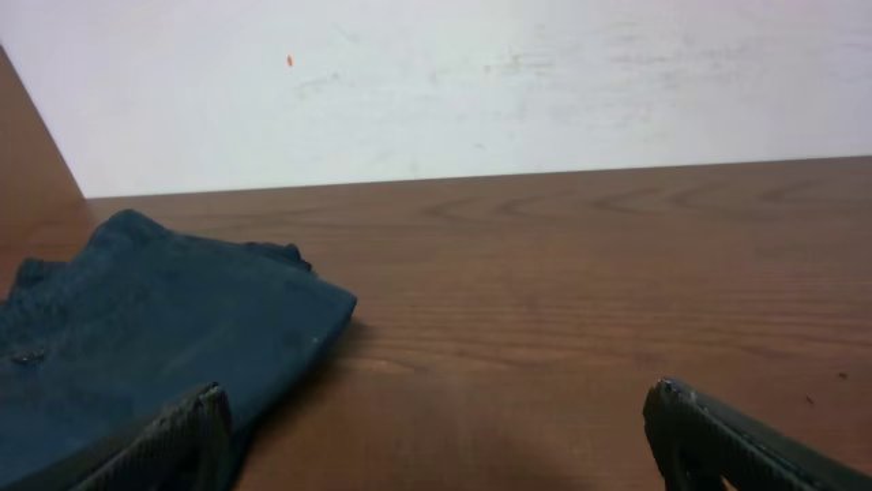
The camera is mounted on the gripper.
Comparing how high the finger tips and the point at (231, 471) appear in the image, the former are higher.
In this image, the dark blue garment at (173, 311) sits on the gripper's left.
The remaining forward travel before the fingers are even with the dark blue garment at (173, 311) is 16.9 centimeters.
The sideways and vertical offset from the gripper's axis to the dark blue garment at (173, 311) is 17.4 centimeters left and 9.3 centimeters down.
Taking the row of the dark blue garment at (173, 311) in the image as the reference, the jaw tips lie below it.
